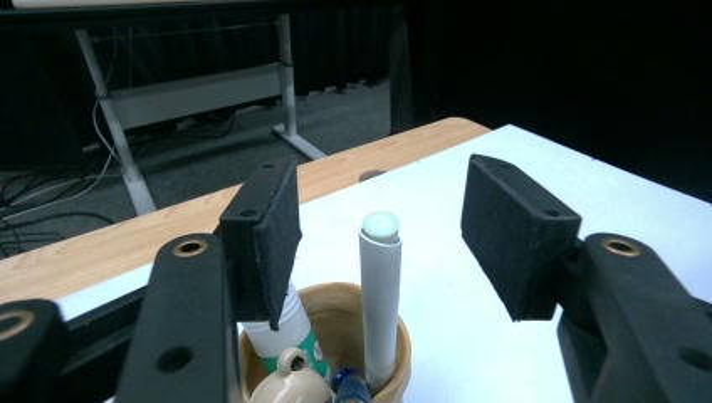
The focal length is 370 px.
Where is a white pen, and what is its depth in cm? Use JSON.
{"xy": [382, 294], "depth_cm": 11.4}
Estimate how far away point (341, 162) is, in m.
0.479
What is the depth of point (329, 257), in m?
0.311
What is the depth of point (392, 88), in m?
1.490
